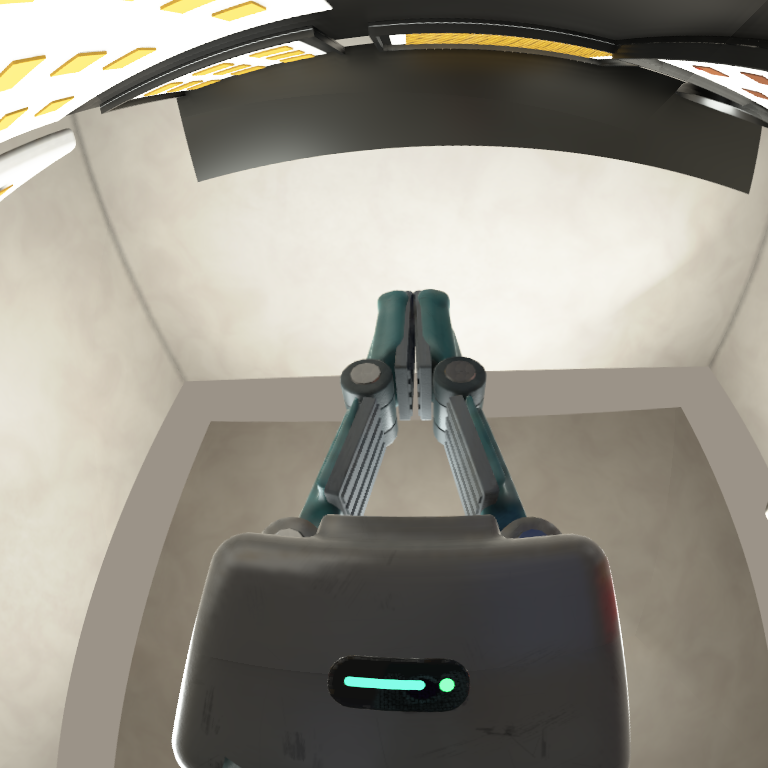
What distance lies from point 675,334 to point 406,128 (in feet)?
7.386

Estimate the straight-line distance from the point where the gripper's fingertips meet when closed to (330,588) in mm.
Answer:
100

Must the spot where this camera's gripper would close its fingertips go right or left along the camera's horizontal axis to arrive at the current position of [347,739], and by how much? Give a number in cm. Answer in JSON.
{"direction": "left", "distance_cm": 1.6}

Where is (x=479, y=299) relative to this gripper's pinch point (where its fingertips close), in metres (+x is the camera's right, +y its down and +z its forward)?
(0.503, -0.437, 1.786)

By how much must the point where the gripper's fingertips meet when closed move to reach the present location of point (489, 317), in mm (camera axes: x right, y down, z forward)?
(578, -354, 1862)

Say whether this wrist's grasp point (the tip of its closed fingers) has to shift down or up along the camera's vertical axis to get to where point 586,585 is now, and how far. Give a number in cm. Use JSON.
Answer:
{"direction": "down", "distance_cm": 4.8}

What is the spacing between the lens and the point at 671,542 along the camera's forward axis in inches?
70.97

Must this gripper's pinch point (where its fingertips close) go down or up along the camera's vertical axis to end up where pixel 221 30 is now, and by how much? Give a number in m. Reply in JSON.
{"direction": "up", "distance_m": 0.418}

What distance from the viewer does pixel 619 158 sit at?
72.5 cm

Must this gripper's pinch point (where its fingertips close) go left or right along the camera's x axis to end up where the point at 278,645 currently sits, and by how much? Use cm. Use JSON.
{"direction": "left", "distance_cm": 2.7}

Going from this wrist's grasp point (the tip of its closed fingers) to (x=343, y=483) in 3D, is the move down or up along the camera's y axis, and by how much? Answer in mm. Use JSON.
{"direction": "down", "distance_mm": 39}

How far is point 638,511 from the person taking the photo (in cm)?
202.1

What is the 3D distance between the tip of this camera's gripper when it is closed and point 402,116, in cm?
86.4

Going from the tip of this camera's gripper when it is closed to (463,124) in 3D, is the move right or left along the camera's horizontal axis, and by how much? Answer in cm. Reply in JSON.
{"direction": "right", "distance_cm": 18.1}

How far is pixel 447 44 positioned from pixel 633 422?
115.78 inches

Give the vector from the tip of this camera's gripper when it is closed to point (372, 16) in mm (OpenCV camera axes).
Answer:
(-29, -537, 230)

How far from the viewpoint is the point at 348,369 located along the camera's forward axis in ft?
0.345

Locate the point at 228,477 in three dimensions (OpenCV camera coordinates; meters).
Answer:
(-1.173, 0.705, 2.578)

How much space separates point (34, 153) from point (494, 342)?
86.13 inches

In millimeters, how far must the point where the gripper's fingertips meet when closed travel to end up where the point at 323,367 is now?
2235
